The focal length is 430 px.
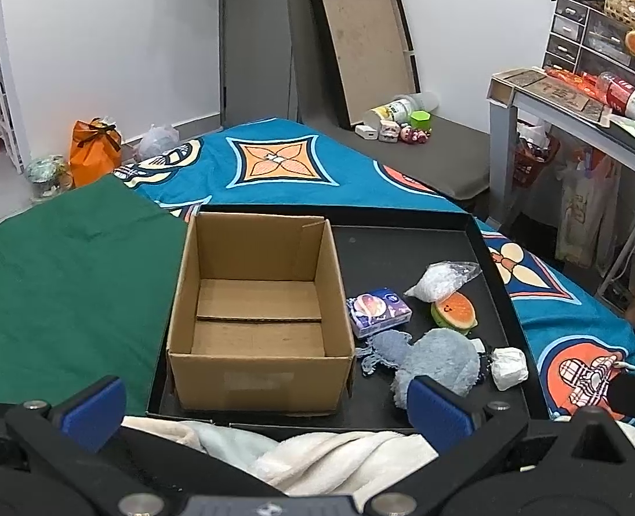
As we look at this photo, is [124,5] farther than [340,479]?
Yes

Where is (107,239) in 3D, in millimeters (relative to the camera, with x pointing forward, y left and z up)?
(585, 309, 29)

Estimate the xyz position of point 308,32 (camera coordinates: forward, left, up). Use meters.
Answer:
(0.917, 0.008, 0.528)

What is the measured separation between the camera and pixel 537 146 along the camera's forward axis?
91.9 centimetres

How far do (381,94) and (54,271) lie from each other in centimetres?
89.6

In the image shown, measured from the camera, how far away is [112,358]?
42.8 centimetres

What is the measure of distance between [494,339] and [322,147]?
0.505 metres

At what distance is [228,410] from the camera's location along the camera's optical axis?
1.202 ft

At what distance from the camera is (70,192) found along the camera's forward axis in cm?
66.8

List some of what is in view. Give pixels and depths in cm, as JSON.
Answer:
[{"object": "tissue pack", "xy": [376, 311], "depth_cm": 48.6}, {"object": "plush", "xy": [438, 359], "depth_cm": 38.5}, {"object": "cream blanket", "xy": [331, 460], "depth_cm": 32.4}, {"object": "box", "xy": [259, 315], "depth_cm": 48.1}, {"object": "melon slice", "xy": [453, 311], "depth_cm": 48.9}]

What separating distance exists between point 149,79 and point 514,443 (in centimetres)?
182.9

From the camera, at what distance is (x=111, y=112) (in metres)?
1.518

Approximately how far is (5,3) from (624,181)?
1871 millimetres

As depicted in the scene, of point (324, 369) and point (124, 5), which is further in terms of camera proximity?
point (124, 5)

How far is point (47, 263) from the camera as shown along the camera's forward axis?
53.3 centimetres

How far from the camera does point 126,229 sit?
0.606 m

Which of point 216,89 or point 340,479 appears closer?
point 340,479

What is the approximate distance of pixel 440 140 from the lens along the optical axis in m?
1.030
